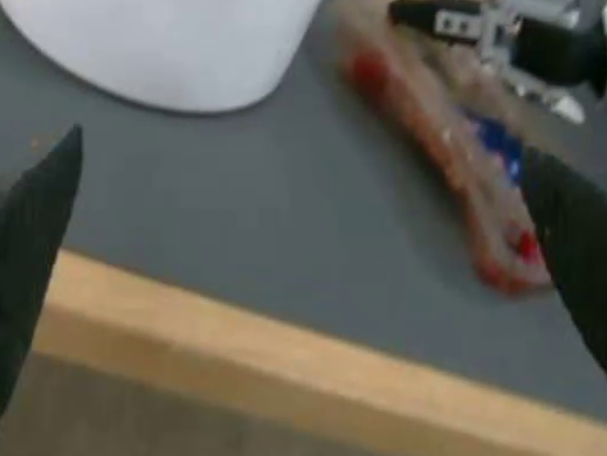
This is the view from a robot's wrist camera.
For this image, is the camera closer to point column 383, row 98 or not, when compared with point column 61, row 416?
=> Yes.
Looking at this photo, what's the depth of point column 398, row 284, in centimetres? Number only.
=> 28.7
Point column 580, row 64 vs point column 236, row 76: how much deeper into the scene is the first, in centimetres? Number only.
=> 4.8
